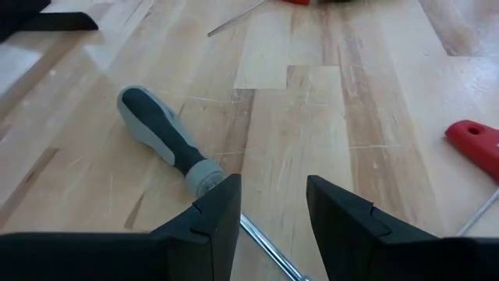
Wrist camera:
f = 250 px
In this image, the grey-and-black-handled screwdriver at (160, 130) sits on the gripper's left.
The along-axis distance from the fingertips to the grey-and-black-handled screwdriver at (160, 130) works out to 5.7 centimeters.
